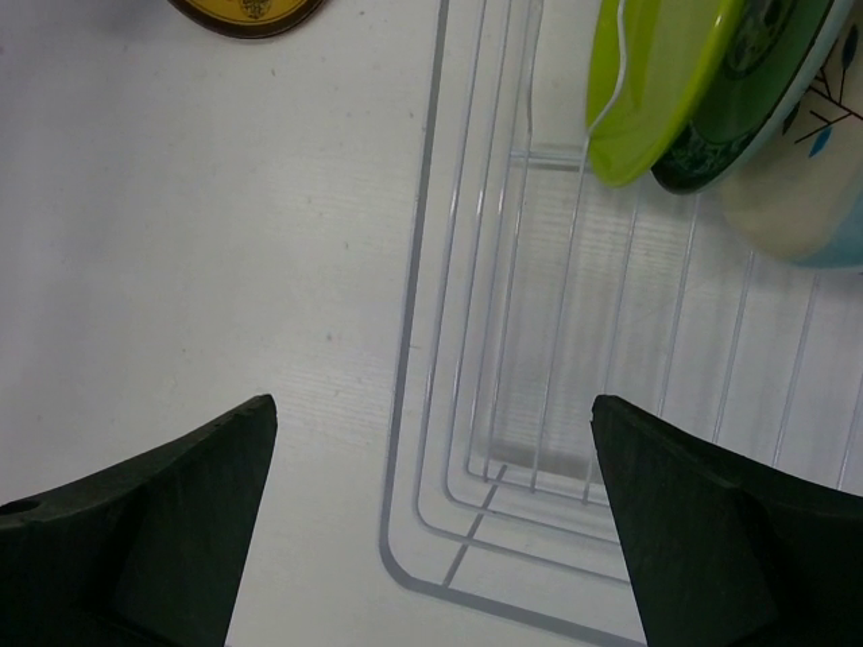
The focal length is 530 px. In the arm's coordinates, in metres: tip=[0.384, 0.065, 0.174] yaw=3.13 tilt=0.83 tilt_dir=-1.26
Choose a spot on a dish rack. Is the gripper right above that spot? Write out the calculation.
Dish rack: at (561, 290)
Where the gripper would land: (530, 345)
Error right in the image ≈ 0.019 m
Error up in the image ≈ 0.033 m
Image right, in the arm's axes = (cos(yaw), sin(yaw)) = (cos(3.13), sin(3.13)) = (-1.000, 0.012)
Image up, in the arm's axes = (-sin(yaw), cos(yaw)) = (-0.012, -1.000)
Move = error right × image right + error up × image up = 0.019 × (-1.000, 0.012) + 0.033 × (-0.012, -1.000) = (-0.019, -0.033) m
Target = tip + move = (0.384, 0.065) + (-0.019, -0.033) = (0.365, 0.032) m
Length of the move = √((-0.019)² + (-0.033)²) = 0.038 m
Lined up (within 0.02 m)? 0.038 ≥ 0.02, so no
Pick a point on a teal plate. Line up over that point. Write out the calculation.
Teal plate: at (780, 46)
Where the gripper would land: (530, 345)
Error right in the image ≈ 0.105 m
Error up in the image ≈ 0.122 m
Image right, in the arm's axes = (cos(yaw), sin(yaw)) = (cos(3.13), sin(3.13)) = (-1.000, 0.012)
Image up, in the arm's axes = (-sin(yaw), cos(yaw)) = (-0.012, -1.000)
Move = error right × image right + error up × image up = 0.105 × (-1.000, 0.012) + 0.122 × (-0.012, -1.000) = (-0.106, -0.121) m
Target = tip + move = (0.384, 0.065) + (-0.106, -0.121) = (0.278, -0.056) m
Length of the move = √((-0.106)² + (-0.121)²) = 0.161 m
Lined up already (within 0.02 m)? 0.161 ≥ 0.02, so no
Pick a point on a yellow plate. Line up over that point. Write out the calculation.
Yellow plate: at (688, 64)
Where the gripper would land: (530, 345)
Error right in the image ≈ 0.071 m
Error up in the image ≈ 0.109 m
Image right, in the arm's axes = (cos(yaw), sin(yaw)) = (cos(3.13), sin(3.13)) = (-1.000, 0.012)
Image up, in the arm's axes = (-sin(yaw), cos(yaw)) = (-0.012, -1.000)
Move = error right × image right + error up × image up = 0.071 × (-1.000, 0.012) + 0.109 × (-0.012, -1.000) = (-0.072, -0.108) m
Target = tip + move = (0.384, 0.065) + (-0.072, -0.108) = (0.312, -0.043) m
Length of the move = √((-0.072)² + (-0.108)²) = 0.130 m
Lined up already (within 0.02 m)? 0.130 ≥ 0.02, so no
